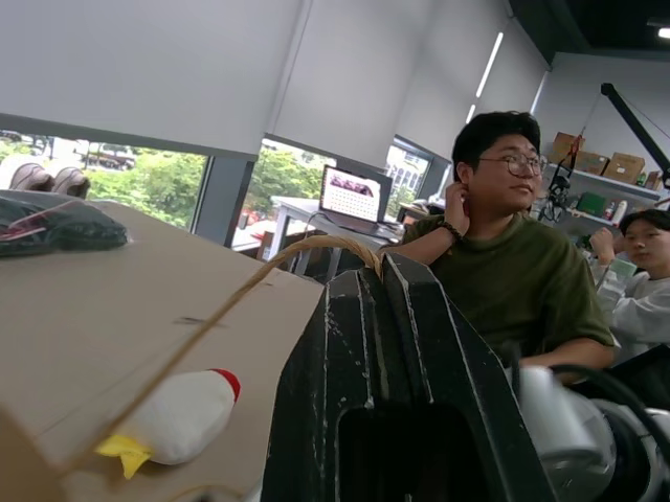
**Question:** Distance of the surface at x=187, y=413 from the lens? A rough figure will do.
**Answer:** 12 in

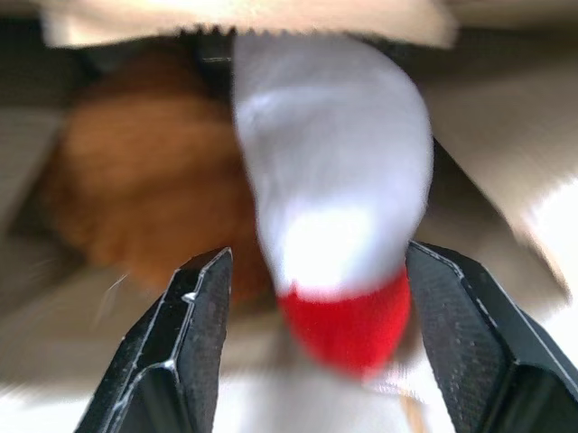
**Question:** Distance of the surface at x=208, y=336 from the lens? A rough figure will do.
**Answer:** 3 in

